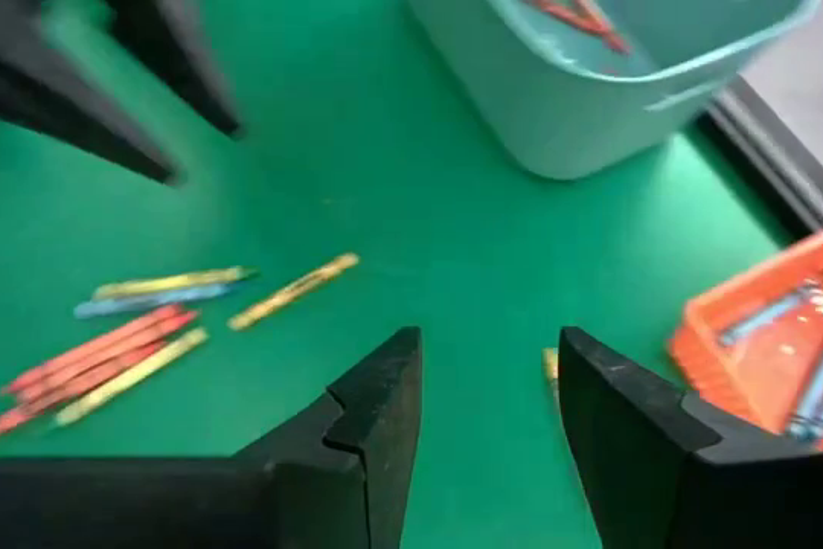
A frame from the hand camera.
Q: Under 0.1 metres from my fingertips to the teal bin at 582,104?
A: Nope
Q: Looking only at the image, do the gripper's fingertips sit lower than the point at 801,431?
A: Nope
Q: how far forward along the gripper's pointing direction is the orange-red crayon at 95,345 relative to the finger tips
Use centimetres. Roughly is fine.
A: 15 centimetres
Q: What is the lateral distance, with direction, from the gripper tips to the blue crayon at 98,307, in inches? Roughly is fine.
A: 9 inches left
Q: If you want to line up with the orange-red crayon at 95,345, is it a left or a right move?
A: Left
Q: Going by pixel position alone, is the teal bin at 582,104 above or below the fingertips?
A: Above
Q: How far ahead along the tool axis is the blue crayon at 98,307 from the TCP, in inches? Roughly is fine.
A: 7 inches
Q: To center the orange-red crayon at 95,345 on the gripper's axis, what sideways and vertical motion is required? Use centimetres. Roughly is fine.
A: 21 centimetres left / 8 centimetres down
